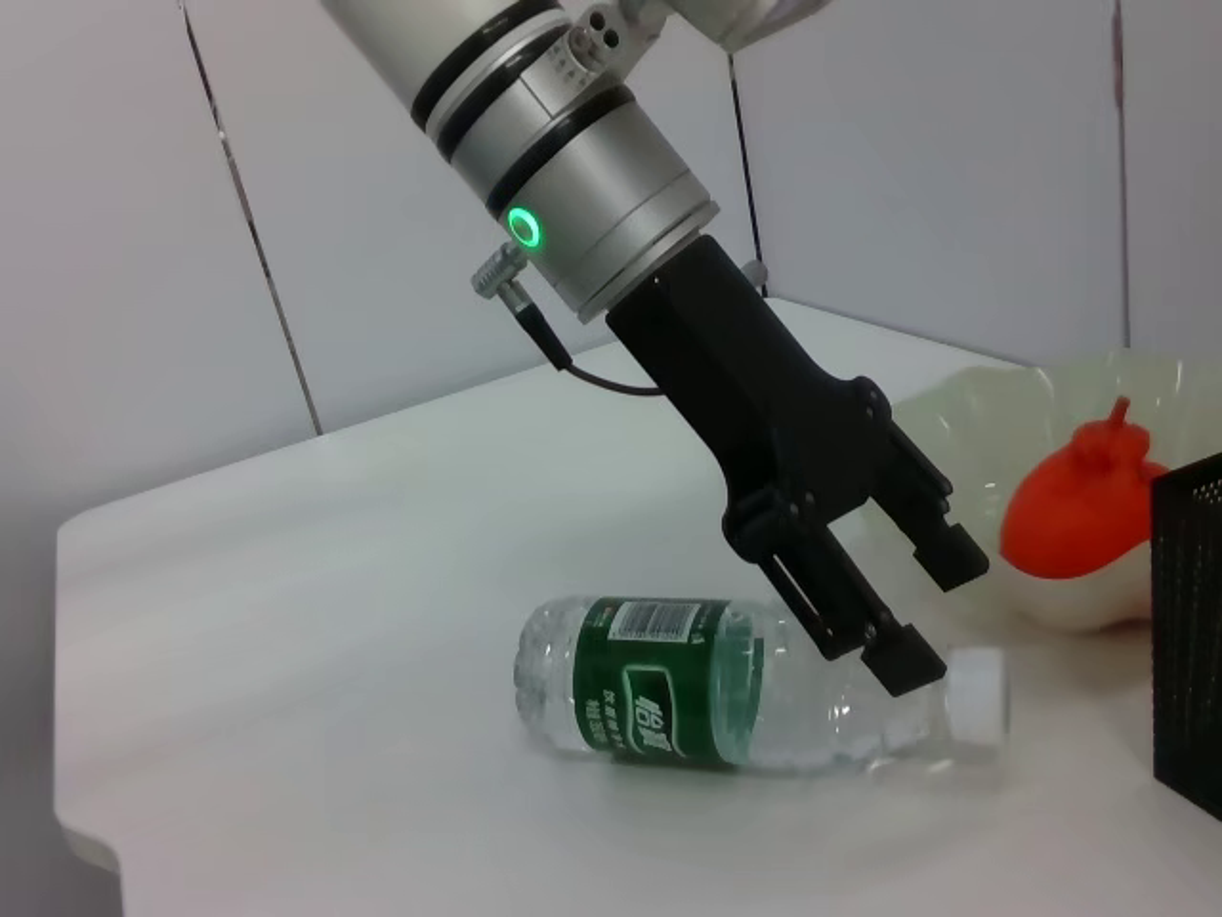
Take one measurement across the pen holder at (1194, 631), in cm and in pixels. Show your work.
Actual span ≈ 11.0 cm
Edge pixels: (1186, 467), (1186, 797)
Span in the image = 797 − 467 = 330 px
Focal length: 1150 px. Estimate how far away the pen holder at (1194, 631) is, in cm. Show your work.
Depth = focal length × actual span ÷ span in the image = 1150 × 11.0 ÷ 330 = 38.3 cm
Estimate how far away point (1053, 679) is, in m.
0.452
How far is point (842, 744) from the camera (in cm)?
40.6
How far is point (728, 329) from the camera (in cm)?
34.0
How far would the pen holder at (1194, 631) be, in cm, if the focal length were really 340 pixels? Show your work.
Depth = focal length × actual span ÷ span in the image = 340 × 11.0 ÷ 330 = 11.3 cm
